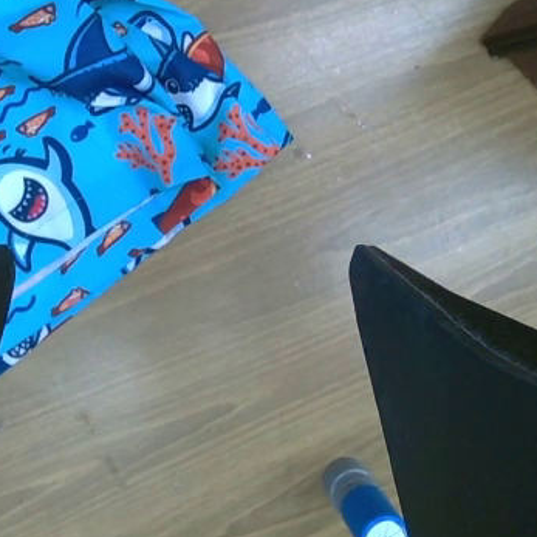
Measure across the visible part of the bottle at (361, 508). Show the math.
Real span ≈ 2.6 cm
Endpoints: (344, 519), (385, 494)
Span in pixels = √((385 − 344)² + (519 − 494)²) = 48 px
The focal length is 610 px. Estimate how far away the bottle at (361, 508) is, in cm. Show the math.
Depth = focal length × real span ÷ span in pixels = 610 × 2.6 ÷ 48 = 33.0 cm
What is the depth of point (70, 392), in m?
0.342
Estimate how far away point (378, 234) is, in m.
0.361
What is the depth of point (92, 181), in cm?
32.9
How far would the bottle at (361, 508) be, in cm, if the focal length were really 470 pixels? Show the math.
Depth = focal length × real span ÷ span in pixels = 470 × 2.6 ÷ 48 = 25.5 cm
